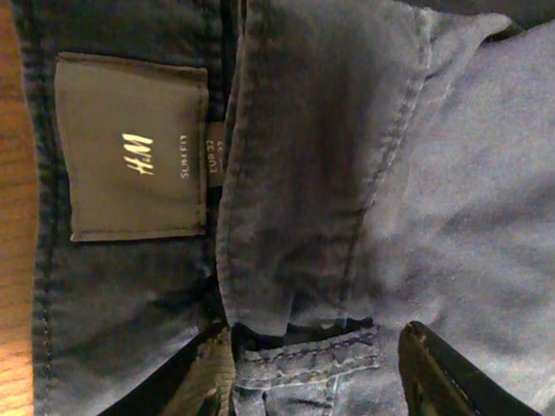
Operator: In this picture, how far from the camera is the spot at pixel (94, 380)? Roughly is fine. Write numbers in words.
Robot: ten centimetres
Operator: If I'm looking through this camera, how far away is the spot at pixel (303, 207)? Roughly is fine. Write numbers in words.
Robot: nine centimetres
Operator: I'd like the distance from the camera to the spot at pixel (365, 98). Roughly is fine. Write numbers in words.
Robot: eight centimetres
Operator: camera to the spot at pixel (458, 47) distance pls
Roughly is fine. Write numbers in words.
Robot: nine centimetres
Operator: How far is the spot at pixel (429, 24) from me, looking through this camera? Roughly is fine. Write numbers in words.
Robot: eight centimetres
